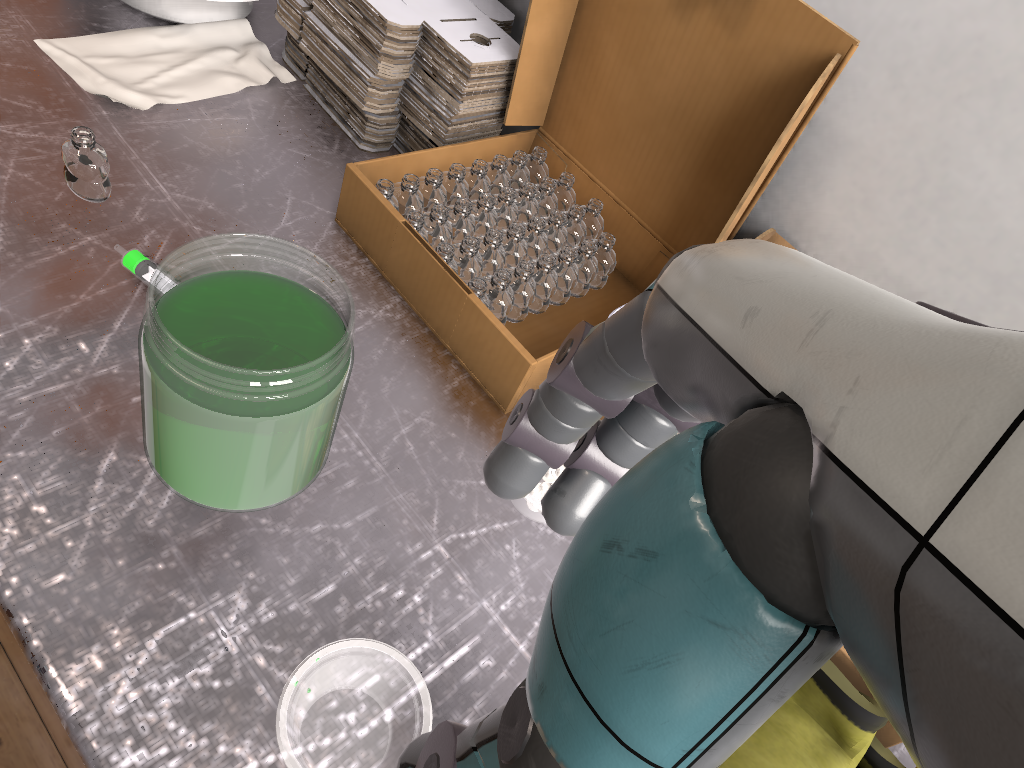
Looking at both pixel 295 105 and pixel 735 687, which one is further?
pixel 295 105

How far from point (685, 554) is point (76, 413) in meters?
0.374

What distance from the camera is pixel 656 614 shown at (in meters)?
0.096

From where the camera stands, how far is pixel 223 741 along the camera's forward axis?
1.002 ft

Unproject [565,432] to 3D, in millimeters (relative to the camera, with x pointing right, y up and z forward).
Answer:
(16, -15, 219)

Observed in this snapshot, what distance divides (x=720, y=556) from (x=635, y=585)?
0.042 feet

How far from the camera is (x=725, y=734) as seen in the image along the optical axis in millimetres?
100

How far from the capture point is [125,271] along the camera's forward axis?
44.3 centimetres

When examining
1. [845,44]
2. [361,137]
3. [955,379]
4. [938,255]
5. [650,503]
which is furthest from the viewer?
[361,137]

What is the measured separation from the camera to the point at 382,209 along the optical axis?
1.604 feet

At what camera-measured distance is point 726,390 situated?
0.369 ft

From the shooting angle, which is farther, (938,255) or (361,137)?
(361,137)

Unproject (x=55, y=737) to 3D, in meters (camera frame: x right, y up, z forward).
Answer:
(-0.567, -0.439, 0.901)

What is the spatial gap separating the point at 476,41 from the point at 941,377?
560 mm

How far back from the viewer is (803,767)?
361 mm

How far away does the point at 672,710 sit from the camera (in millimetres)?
98

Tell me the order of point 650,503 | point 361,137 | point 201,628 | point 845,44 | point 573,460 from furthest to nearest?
point 361,137
point 845,44
point 201,628
point 573,460
point 650,503

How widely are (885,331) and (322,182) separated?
0.528m

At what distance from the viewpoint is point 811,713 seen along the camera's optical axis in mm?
389

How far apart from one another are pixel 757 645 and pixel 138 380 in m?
0.389

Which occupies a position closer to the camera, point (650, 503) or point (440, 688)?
point (650, 503)

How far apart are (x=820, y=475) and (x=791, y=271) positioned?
4.5 cm

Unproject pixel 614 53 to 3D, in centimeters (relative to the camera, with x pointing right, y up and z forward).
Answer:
(7.4, 23.9, 52.5)
